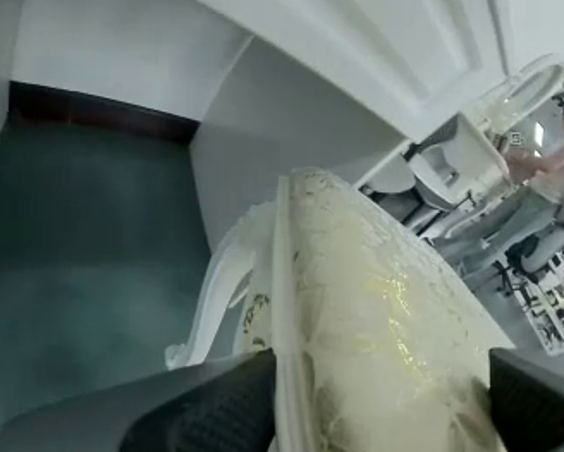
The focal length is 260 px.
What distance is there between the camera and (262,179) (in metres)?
0.58

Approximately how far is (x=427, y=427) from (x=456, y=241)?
1.89m

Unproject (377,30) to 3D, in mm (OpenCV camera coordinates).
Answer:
(57, -144, 153)

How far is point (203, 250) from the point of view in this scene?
76.5cm

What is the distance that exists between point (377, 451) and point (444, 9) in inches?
10.87

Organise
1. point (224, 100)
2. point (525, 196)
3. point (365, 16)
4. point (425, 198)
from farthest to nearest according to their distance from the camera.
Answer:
point (525, 196)
point (425, 198)
point (224, 100)
point (365, 16)

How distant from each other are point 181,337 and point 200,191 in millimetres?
419

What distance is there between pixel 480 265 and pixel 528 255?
13.98 inches

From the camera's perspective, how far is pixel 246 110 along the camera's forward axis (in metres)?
0.65

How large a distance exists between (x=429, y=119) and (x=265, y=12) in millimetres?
222

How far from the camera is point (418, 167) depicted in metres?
1.01

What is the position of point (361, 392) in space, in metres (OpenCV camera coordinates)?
(0.026, 0.064, 0.086)

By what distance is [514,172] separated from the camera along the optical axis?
119.1 centimetres

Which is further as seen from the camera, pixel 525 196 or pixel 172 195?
pixel 525 196

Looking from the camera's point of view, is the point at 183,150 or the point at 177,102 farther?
the point at 183,150

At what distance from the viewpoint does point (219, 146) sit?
0.75m

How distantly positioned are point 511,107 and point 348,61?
6.619 feet

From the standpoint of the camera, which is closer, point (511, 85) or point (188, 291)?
point (188, 291)

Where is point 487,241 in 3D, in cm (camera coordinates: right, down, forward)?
(141.0, 11.9, 142.4)

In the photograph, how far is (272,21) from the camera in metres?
0.14

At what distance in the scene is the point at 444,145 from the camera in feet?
3.90

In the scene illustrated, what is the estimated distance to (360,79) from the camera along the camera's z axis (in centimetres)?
19.2

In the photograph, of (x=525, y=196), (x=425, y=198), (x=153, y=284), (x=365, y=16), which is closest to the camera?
(x=365, y=16)
